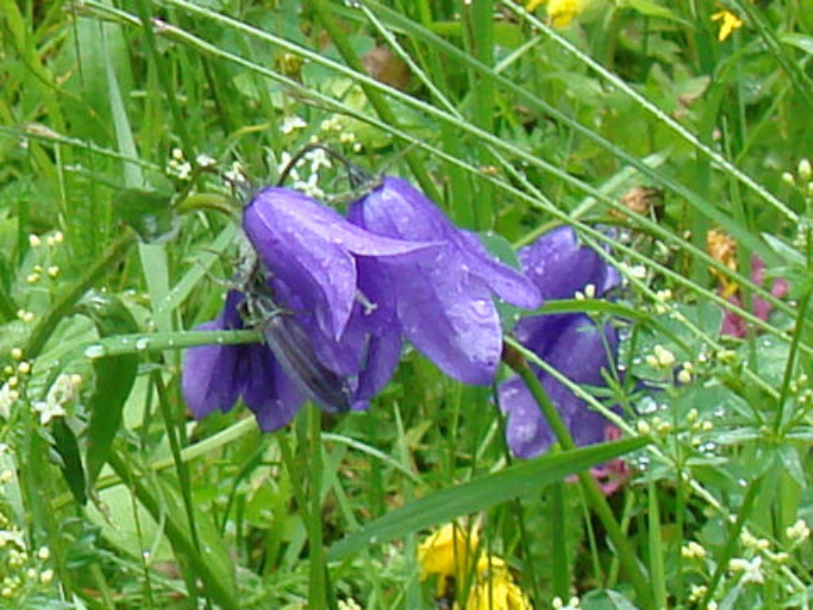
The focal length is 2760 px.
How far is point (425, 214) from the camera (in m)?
0.335
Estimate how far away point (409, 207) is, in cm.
33.3
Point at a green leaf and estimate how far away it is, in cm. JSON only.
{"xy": [480, 493], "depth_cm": 31.8}
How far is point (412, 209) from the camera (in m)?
0.333
